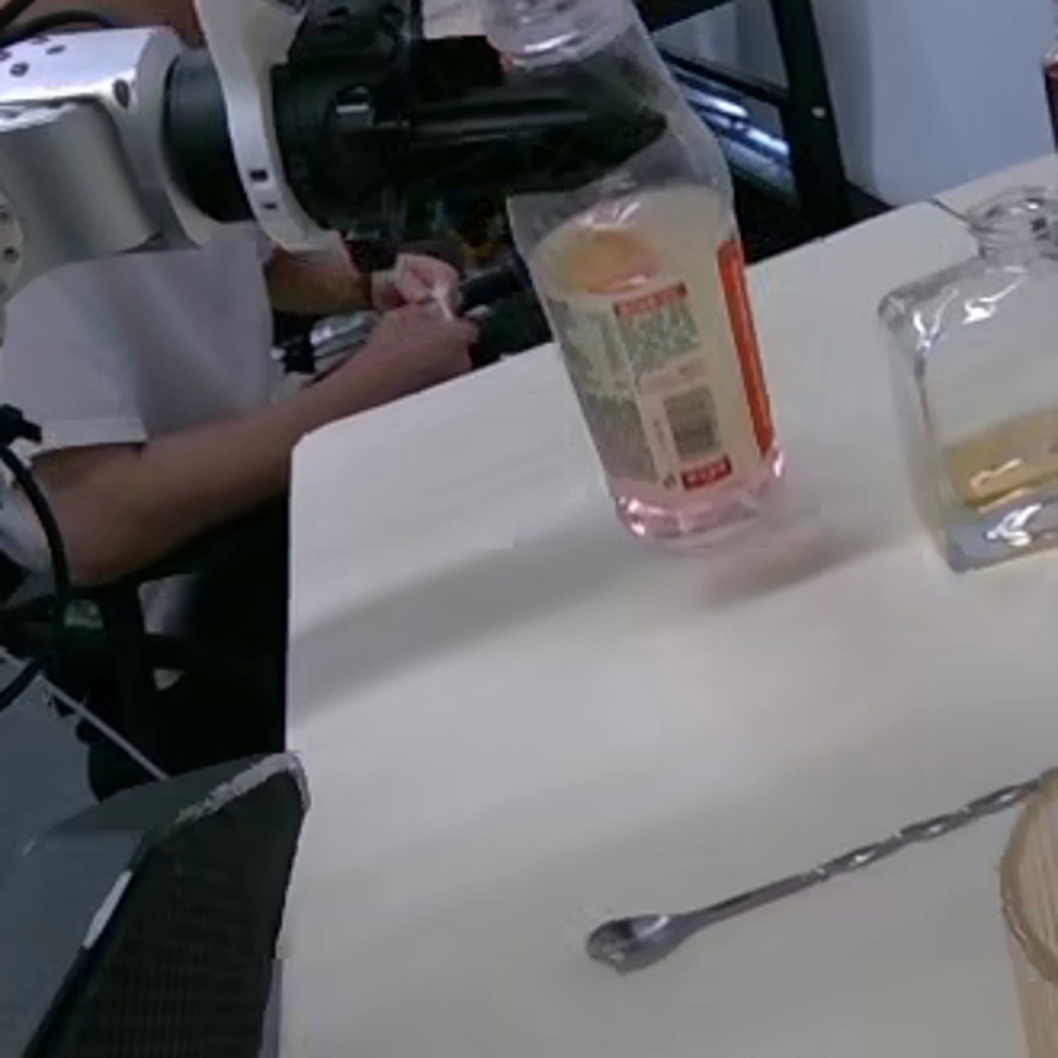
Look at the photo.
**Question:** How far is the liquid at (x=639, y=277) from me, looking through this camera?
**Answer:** Around 16.2 in

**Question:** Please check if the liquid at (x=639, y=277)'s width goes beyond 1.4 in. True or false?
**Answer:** True

